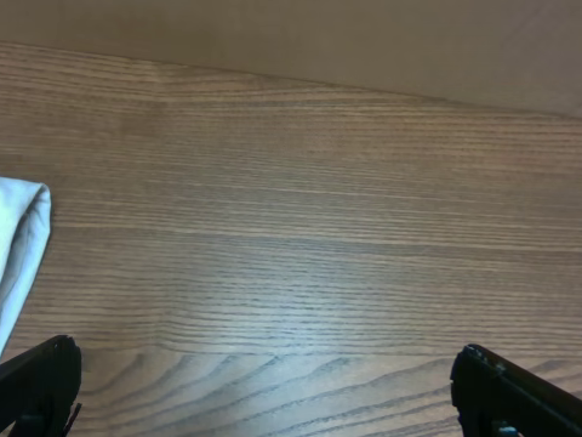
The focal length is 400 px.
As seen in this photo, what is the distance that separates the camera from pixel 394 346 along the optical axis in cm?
31.0

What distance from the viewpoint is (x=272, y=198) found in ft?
1.101

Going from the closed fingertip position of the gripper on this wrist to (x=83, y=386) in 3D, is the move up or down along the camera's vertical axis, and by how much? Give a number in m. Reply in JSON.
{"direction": "down", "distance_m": 0.077}

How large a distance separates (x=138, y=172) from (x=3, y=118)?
0.120 metres

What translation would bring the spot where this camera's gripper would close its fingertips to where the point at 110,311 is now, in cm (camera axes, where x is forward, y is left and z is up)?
(17.6, 12.2, -3.2)

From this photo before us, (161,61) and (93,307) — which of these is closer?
(93,307)

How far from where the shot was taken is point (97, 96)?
13.21 inches

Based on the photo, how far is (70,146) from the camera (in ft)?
1.024

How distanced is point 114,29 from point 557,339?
1.508 feet

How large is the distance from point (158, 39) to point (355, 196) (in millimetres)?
221

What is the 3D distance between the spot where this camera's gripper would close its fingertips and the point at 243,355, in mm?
199

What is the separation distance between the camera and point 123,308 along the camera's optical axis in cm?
27.4

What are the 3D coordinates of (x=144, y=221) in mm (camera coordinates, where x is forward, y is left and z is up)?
(302, 115, -2)

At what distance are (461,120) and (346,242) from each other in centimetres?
19.8

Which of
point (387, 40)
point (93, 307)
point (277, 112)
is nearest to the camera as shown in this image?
point (93, 307)

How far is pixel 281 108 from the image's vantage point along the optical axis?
0.375 metres

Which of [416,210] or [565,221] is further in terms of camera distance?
[565,221]

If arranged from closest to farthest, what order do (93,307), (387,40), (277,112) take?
(93,307), (387,40), (277,112)

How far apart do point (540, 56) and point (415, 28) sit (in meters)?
0.125

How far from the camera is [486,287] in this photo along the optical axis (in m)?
0.349

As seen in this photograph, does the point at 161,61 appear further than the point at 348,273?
Yes

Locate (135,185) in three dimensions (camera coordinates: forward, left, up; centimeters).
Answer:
(31.2, 12.6, 2.7)

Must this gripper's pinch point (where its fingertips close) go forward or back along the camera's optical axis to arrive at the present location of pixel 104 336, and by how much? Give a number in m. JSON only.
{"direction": "forward", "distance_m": 0.169}

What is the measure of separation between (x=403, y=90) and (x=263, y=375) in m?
0.303

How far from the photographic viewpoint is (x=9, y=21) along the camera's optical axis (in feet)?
1.029

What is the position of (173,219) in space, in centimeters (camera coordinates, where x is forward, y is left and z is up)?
(30.8, 9.3, -0.1)

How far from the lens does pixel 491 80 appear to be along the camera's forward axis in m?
0.393
